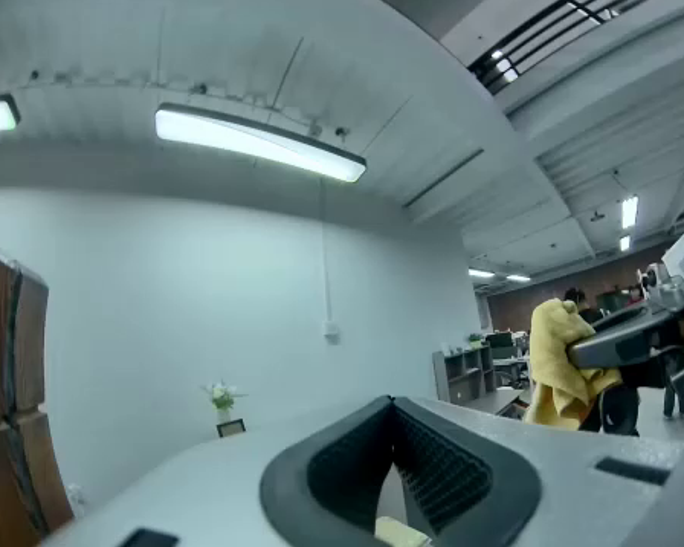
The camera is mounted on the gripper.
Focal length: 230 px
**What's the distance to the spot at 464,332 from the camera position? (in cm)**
224.4

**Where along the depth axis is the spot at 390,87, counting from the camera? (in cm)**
114.0

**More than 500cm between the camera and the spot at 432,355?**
No

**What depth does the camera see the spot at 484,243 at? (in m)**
3.210

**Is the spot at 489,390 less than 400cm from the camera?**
Yes

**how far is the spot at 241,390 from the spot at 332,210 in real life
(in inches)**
58.0

